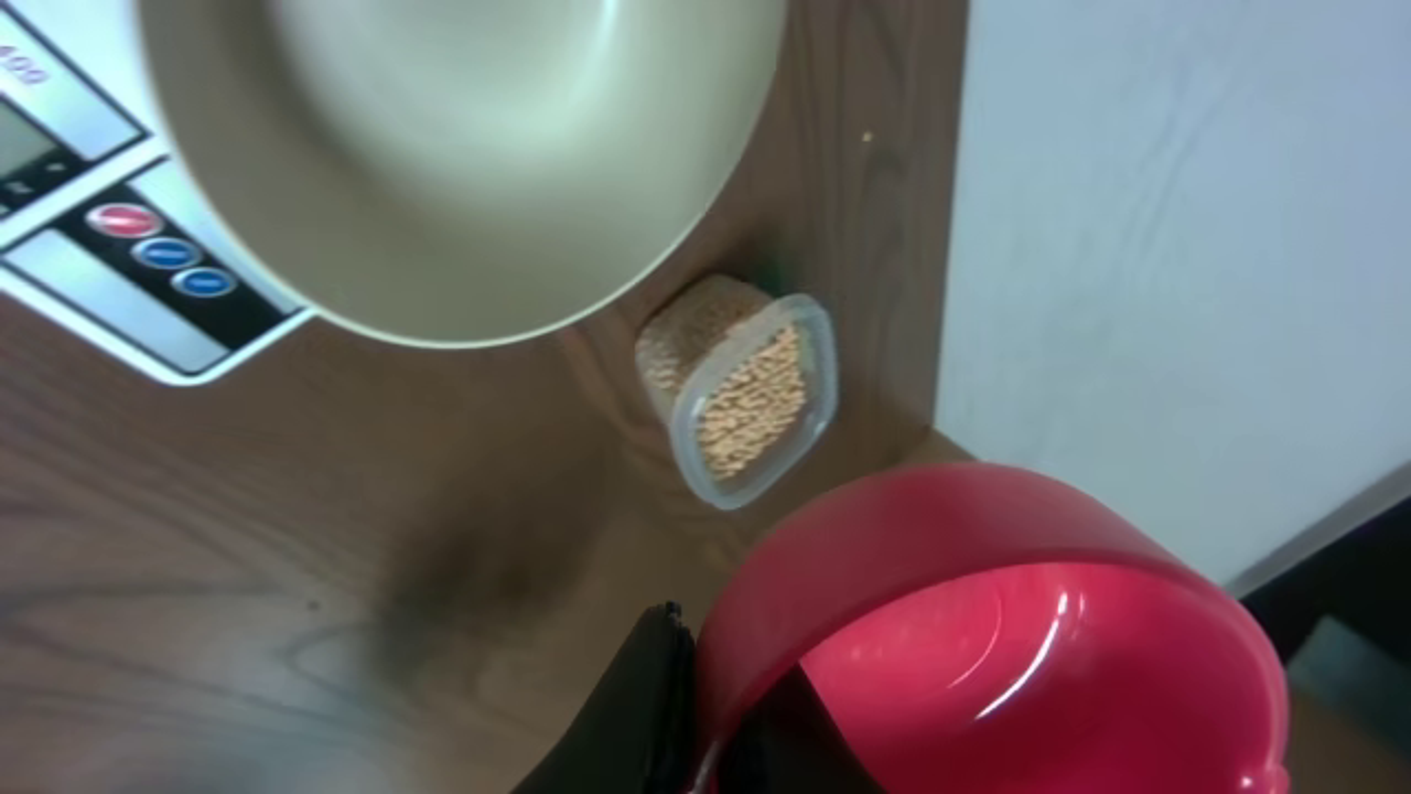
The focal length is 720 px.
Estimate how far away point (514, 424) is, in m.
0.404
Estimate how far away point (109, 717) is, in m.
0.335
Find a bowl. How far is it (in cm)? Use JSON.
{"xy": [457, 155], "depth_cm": 24.0}
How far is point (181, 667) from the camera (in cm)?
34.6
